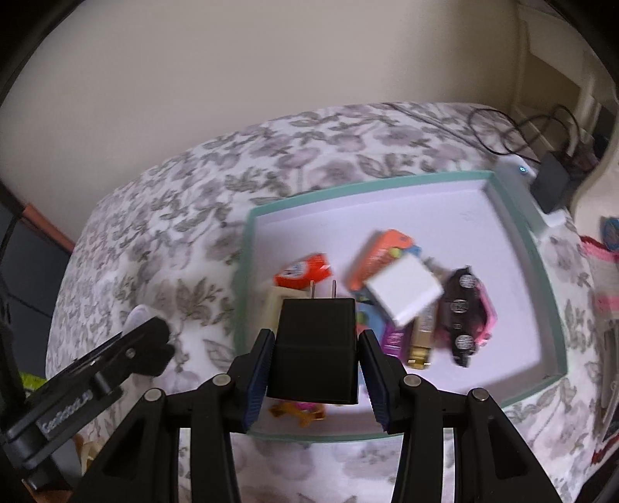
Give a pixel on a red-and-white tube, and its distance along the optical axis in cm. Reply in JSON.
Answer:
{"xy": [302, 271], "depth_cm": 21.4}

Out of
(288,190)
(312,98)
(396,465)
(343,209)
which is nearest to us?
(396,465)

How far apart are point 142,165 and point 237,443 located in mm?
719

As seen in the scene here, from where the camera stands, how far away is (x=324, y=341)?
0.11 meters

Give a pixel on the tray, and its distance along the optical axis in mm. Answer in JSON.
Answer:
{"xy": [387, 186], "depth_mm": 233}

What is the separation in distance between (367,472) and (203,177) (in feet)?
1.58

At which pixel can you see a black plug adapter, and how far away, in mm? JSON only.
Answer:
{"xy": [317, 317], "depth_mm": 115}

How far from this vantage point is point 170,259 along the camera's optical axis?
308mm

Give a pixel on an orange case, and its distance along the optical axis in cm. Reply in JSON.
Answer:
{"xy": [383, 248], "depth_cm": 20.2}

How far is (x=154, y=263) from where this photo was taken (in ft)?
1.04

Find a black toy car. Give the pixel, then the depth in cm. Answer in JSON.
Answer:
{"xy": [462, 313], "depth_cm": 13.9}

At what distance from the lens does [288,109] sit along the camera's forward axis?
39.4 centimetres

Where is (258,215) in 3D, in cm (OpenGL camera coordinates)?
(-6.3, 6.5, -26.3)

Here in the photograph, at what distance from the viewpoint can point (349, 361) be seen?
101mm

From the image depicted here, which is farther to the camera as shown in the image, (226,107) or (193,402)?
(226,107)

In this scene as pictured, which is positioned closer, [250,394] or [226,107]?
[250,394]

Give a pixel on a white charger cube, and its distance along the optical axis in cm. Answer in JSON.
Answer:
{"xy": [406, 290], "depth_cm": 15.5}

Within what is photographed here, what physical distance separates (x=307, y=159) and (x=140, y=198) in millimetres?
430

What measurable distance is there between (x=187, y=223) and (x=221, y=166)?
0.421 feet

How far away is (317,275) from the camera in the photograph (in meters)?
0.21

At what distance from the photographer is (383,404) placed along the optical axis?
7.0 centimetres

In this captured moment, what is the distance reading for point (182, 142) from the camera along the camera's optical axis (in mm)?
459

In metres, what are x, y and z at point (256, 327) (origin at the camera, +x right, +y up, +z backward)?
(-0.057, -0.054, -0.227)
